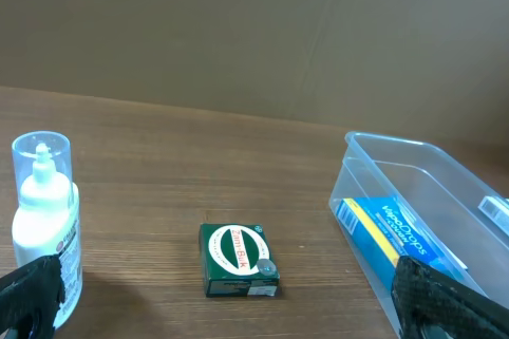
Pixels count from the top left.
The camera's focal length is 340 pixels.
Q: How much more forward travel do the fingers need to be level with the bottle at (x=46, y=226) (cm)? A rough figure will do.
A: Approx. 9 centimeters.
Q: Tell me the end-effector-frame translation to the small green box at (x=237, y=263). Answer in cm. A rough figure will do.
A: You'd move 1 centimeter to the right, 14 centimeters down and 15 centimeters forward.
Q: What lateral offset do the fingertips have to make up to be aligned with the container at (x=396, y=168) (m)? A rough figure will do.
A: Should be 0.21 meters to the right.
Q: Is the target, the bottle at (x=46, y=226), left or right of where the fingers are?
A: Should be left.
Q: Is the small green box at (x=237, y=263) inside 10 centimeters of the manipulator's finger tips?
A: no
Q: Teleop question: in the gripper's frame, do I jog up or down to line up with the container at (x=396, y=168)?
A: To aim directly at the container at (x=396, y=168), the end effector must shift, in its own frame, down.
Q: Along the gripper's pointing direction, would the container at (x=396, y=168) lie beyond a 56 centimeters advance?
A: no
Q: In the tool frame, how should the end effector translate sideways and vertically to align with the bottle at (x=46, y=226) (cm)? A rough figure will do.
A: In the end effector's frame, pointing the fingers straight at the bottle at (x=46, y=226) calls for a shift of 10 centimeters to the left and 5 centimeters down.
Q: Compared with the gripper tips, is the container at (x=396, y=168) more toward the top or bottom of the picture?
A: The container at (x=396, y=168) is nearer the top of the picture than the gripper tips.
